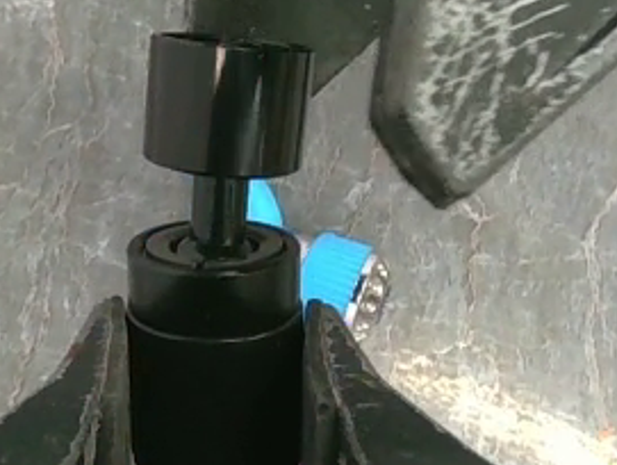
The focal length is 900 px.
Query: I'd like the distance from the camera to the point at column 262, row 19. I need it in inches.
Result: Maybe 5.6 inches.
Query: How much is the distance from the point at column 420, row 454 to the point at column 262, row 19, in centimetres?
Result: 8.0 centimetres or so.
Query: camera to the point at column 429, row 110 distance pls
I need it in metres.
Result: It's about 0.085 metres away.
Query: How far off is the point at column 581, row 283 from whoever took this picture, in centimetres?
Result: The depth is 36.1 centimetres.
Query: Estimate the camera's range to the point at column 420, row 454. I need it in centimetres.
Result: 8.7 centimetres, roughly.
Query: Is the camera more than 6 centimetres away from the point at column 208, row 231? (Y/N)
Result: Y
